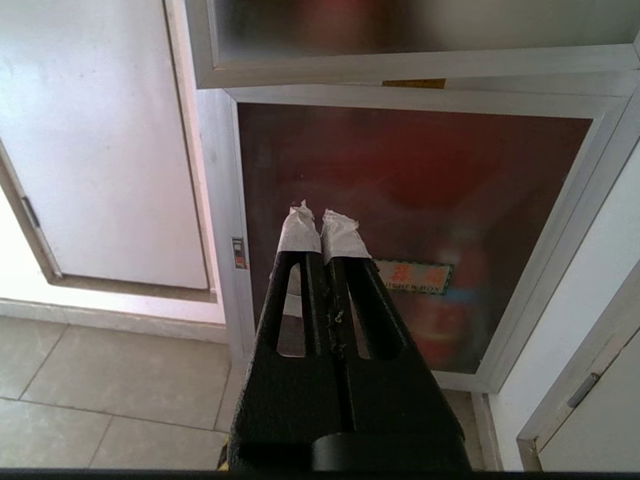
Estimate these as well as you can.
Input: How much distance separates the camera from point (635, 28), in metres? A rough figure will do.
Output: Approximately 0.61 metres.
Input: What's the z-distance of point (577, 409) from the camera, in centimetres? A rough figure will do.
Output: That's 84 centimetres.
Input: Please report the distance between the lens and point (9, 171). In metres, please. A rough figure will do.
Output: 1.10 metres or so.
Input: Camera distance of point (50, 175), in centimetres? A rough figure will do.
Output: The depth is 109 centimetres.
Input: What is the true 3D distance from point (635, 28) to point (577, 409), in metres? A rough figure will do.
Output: Best guess: 0.64 metres.
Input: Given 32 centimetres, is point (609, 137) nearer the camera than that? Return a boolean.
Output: false
